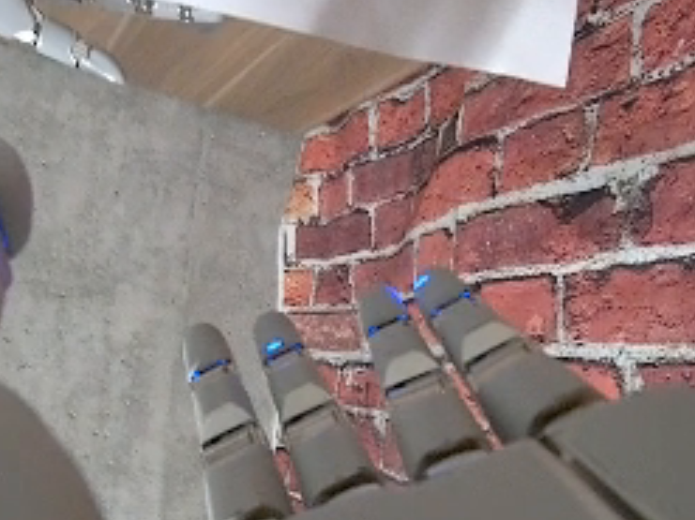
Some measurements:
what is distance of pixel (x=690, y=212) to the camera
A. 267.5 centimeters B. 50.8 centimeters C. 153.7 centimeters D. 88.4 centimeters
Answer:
B.
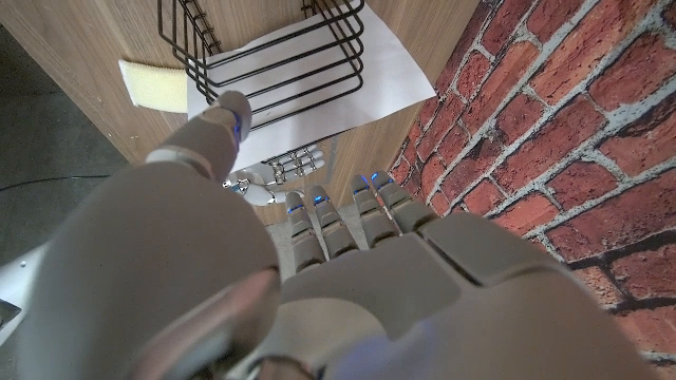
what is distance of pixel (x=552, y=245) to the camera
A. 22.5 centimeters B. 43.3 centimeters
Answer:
B.
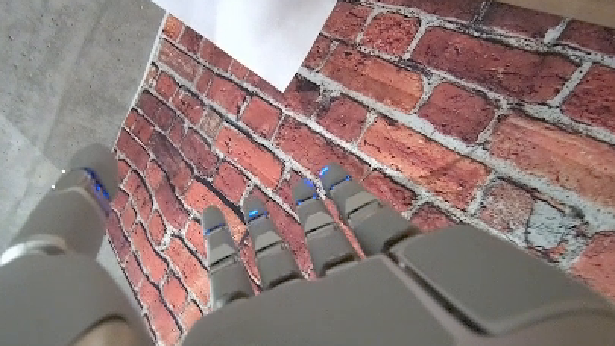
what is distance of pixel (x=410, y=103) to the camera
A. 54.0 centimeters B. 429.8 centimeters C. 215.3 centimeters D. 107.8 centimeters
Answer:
A.
